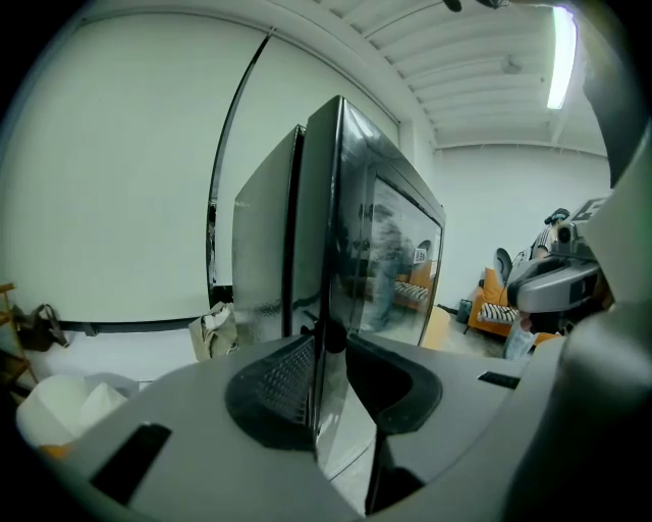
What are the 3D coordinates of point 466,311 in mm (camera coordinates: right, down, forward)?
(1914, 706, 1635)

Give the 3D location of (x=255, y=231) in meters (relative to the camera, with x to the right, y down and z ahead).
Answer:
(-0.085, -0.034, 0.171)

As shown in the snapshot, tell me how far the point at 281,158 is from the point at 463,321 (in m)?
2.656

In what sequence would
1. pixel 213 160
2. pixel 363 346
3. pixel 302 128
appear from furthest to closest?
1. pixel 213 160
2. pixel 302 128
3. pixel 363 346

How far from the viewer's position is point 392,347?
80 millimetres

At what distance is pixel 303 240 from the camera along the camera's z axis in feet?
0.361

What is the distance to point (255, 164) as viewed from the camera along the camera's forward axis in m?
0.738

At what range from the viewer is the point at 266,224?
14.6cm

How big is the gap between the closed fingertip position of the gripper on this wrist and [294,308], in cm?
3.7

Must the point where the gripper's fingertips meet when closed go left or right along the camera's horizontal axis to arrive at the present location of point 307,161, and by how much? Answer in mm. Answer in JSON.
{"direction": "left", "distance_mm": 23}

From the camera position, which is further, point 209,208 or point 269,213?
point 209,208

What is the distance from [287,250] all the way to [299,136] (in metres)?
0.103

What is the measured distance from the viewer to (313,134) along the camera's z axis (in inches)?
4.01

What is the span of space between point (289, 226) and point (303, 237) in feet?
0.059

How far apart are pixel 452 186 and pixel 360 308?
2.953m

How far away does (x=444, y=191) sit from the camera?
2.011 meters

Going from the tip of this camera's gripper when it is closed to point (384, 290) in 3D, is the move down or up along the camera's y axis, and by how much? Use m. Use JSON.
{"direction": "up", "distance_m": 0.025}

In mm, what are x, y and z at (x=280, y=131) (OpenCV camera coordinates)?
(-287, -804, 769)

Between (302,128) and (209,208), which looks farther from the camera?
(209,208)

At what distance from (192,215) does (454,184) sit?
10.355 ft

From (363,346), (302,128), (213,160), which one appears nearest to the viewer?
(363,346)

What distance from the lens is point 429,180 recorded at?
72.78 inches

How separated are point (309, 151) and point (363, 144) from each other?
4.2cm

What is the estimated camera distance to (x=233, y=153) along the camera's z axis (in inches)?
25.71

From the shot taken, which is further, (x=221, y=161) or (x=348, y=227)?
(x=221, y=161)

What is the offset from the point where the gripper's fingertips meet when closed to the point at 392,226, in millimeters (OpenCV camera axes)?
(53, -84, 24)

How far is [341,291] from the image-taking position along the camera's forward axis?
104mm
